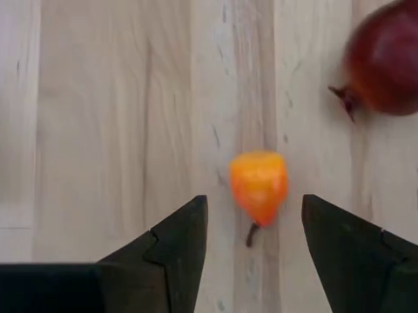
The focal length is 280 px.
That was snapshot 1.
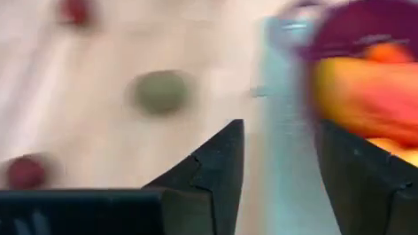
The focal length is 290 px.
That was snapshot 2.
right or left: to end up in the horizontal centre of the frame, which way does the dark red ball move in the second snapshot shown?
Right.

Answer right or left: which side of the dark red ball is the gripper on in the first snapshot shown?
Left.

